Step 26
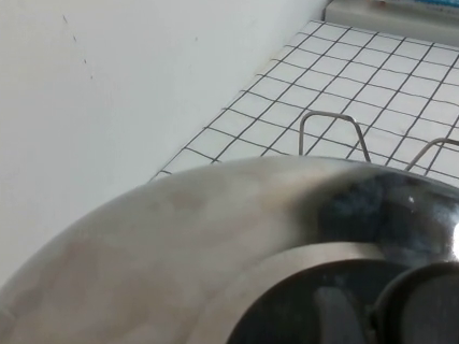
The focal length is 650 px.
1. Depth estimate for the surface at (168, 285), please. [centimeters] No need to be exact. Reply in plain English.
17 cm from the camera.
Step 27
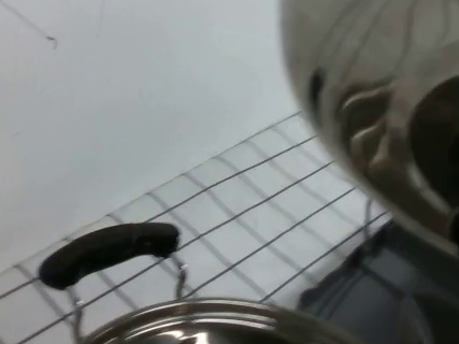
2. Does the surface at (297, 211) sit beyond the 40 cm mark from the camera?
yes
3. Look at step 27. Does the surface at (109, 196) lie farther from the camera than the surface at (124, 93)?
yes
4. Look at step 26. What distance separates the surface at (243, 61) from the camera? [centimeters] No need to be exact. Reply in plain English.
The surface at (243, 61) sits about 88 cm away.
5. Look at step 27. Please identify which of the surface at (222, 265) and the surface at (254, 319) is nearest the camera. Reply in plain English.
That would be the surface at (254, 319).
